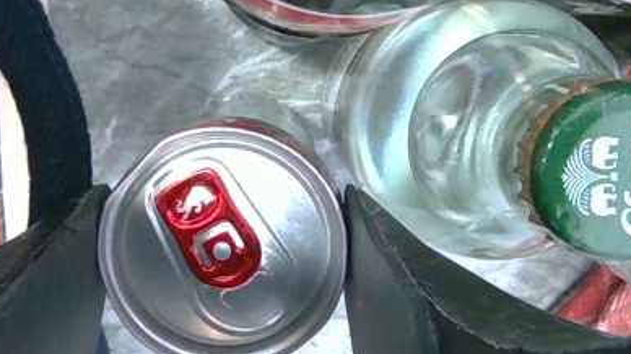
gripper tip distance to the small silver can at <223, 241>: 0.021 m
